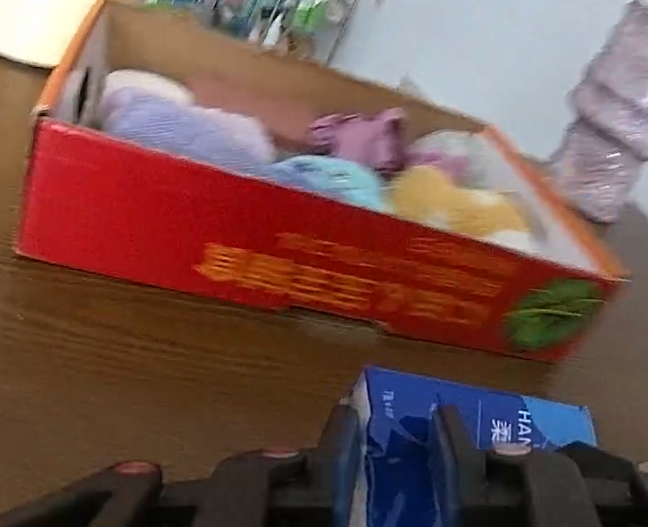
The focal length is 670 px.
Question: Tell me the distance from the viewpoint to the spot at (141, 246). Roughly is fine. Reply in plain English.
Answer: 29 cm or so.

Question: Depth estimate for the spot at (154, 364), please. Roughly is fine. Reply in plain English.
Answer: Around 27 cm.

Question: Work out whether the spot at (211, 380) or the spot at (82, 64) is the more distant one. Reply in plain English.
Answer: The spot at (82, 64) is the more distant one.

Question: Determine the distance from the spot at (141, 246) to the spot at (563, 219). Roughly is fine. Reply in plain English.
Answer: Roughly 28 cm in a straight line.

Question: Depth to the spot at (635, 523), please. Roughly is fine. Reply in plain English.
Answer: Roughly 8 cm from the viewpoint.

